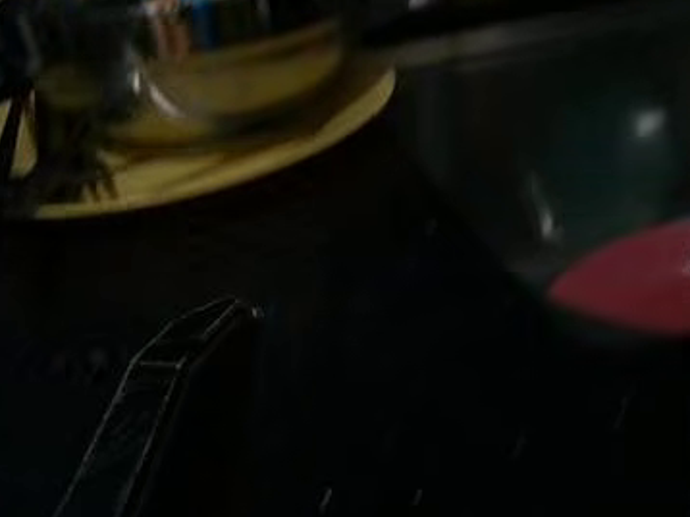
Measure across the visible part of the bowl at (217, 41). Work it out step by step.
Real size ~ 14.2 cm
Opposite edges: (36, 80), (364, 11)
Size in pixels = sqrt((364 - 36)**2 + (80 - 11)**2) = 335 px
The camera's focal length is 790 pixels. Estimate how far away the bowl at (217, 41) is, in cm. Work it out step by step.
Distance from the camera = focal length * real size / size in pixels = 790 * 14.2 / 335 = 33.5 cm
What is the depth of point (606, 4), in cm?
59.3
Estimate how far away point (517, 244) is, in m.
0.62
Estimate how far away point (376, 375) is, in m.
0.20
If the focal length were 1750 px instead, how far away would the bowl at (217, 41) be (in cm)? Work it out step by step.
Distance from the camera = focal length * real size / size in pixels = 1750 * 14.2 / 335 = 74.2 cm
